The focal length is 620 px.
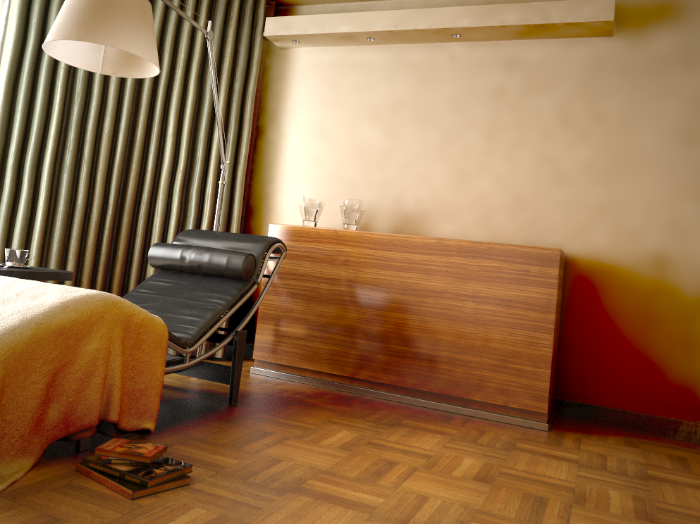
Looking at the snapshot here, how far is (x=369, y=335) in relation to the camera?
348 cm

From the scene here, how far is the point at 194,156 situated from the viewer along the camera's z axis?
4015 millimetres

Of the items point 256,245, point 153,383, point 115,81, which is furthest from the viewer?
point 115,81

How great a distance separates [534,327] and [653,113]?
1.40 m

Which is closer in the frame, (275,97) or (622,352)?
(622,352)

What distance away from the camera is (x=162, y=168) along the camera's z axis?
13.0 feet

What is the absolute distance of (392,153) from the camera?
3.95m

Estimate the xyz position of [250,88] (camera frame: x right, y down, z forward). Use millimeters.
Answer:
(-669, -1167, 4105)

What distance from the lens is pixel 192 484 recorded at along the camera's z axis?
1.91m

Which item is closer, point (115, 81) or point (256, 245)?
point (256, 245)

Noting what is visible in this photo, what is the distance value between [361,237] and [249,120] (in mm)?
1235

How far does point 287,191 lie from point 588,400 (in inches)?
88.5

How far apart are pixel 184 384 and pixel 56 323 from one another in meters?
1.39

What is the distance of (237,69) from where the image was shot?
408 centimetres

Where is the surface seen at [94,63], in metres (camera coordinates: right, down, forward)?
(-1.12, -0.87, 2.66)

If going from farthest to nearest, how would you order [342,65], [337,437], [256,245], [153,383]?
[342,65] > [256,245] > [337,437] > [153,383]

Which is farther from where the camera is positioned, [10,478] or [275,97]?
[275,97]

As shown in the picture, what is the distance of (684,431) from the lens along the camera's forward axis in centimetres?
328

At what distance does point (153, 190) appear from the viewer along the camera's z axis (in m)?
3.99

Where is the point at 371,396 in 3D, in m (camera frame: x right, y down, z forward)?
(0.12, 0.73, 3.47)

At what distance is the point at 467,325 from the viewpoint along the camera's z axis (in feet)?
10.8

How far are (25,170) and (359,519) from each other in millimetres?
2905

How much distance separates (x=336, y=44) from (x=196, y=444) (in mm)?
2811
